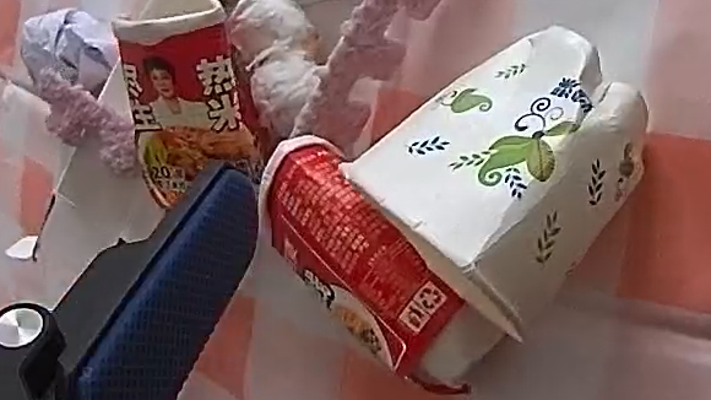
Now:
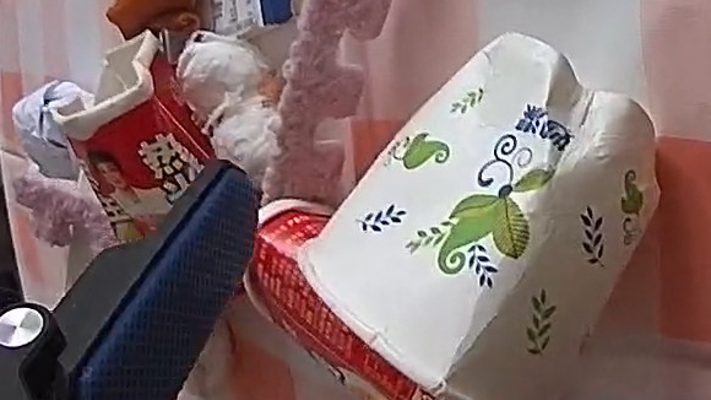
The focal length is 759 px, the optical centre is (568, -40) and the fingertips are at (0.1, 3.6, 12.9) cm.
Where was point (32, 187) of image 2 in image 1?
[15, 102]
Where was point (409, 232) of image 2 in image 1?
[452, 156]
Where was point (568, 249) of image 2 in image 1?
[578, 187]
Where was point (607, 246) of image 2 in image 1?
[603, 195]
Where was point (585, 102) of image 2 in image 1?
[604, 86]
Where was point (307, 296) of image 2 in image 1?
[326, 213]
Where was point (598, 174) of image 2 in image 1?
[609, 138]
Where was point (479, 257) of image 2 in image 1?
[513, 176]
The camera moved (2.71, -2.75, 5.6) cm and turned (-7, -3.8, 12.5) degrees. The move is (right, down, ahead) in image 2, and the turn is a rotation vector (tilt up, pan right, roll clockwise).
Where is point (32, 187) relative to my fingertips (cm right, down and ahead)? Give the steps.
In image 1: (15, 102)
Lens distortion: too large to triangulate
Depth ≈ 24.8 cm
Right of the camera ≈ -22.4 cm
Down from the camera ≈ 9.5 cm
Offset = (right, down, depth) - fingertips = (-22.4, 9.5, 24.8) - (0.1, 3.6, 12.9) = (-22.5, 5.9, 11.9) cm
Between the fingers? no
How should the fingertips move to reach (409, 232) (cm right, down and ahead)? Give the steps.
In image 1: (452, 156)
Lens distortion: significant, but it mostly cancels in the depth
With the camera's turn undone = (452, 156) rotated by (7, 3.8, -12.5) degrees = (539, 74)
Parallax in y = 74 - 232 = -158 px
Pixels from centre = 74 - (-40) = 114 px
Depth = (focal length · move down - pixels from centre · move ahead) / parallax = (759 · (-2.75) - 114 · 5.6) / (-158) = (-2087.25 - 638.4) / (-158) = -2725.65 / (-158) = 17.3 cm
Right of the camera ≈ -3.8 cm
Down from the camera ≈ 6.6 cm
Offset = (right, down, depth) - fingertips = (-3.8, 6.6, 17.3) - (0.1, 3.6, 12.9) = (-3.9, 3.0, 4.4) cm
Between the fingers? no
